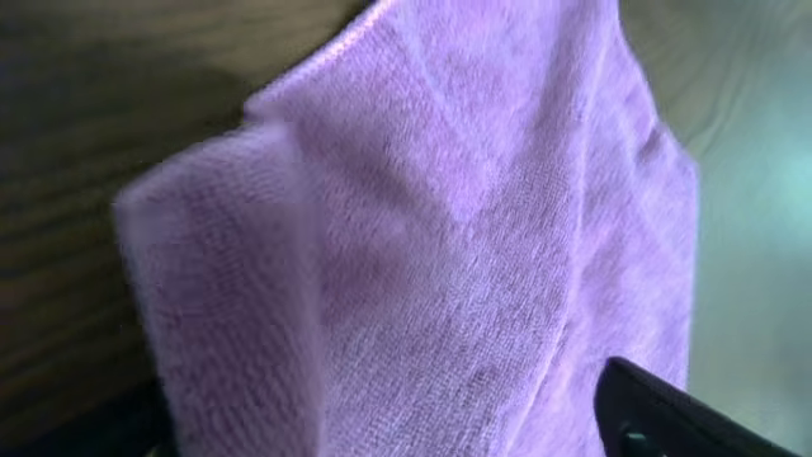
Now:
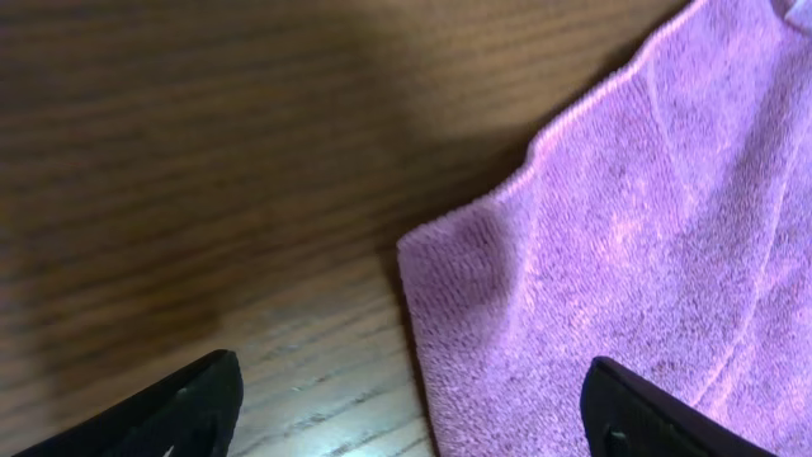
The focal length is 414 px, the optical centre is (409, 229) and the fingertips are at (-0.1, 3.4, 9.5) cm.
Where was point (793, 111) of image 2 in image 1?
[579, 63]
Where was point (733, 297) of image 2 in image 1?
[552, 273]
